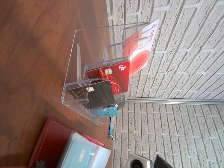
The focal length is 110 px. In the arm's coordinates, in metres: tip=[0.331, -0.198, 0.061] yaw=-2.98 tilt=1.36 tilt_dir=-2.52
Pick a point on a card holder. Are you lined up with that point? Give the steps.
Card holder: at (55, 131)
Where the gripper would land if lowered straight down: (48, 156)
Error right in the picture ~ 0.012 m
Error up in the picture ~ 0.018 m
Picture right, in the arm's axes = (cos(yaw), sin(yaw)) = (cos(-2.98), sin(-2.98)) = (-0.987, -0.161)
Picture up, in the arm's axes = (-sin(yaw), cos(yaw)) = (0.161, -0.987)
Move = error right * picture right + error up * picture up = 0.012 * (-0.987, -0.161) + 0.018 * (0.161, -0.987) = (-0.009, -0.020) m
Target = tip + move = (0.331, -0.198) + (-0.009, -0.020) = (0.322, -0.218) m
Length of the move = sqrt((-0.009)**2 + (-0.020)**2) = 0.022 m
Lined up (within 0.02 m)? 0.022 >= 0.02, so no
